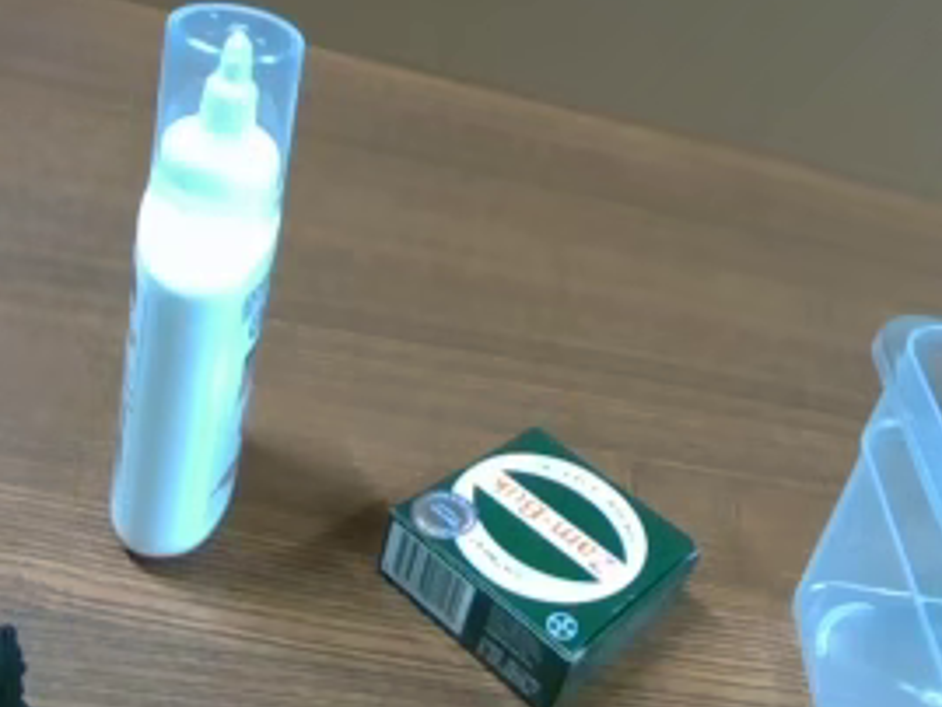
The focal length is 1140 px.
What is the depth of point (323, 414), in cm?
36.1
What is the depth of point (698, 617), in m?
0.333
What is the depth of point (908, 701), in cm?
26.8
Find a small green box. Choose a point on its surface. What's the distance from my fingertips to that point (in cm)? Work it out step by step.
Where the fingertips would meet: at (568, 691), depth ≈ 9.5 cm
Small green box: at (534, 561), depth ≈ 29.7 cm
Ahead = object depth - fingertip depth = 29.7 - 9.5 = 20.2 cm
Right of the fingertips ≈ -1.1 cm
Down from the fingertips ≈ 3.7 cm
Straight-line distance = sqrt(ahead^2 + right^2 + down^2) = sqrt(20.2^2 + (-1.1)^2 + 3.7^2) = 20.6 cm
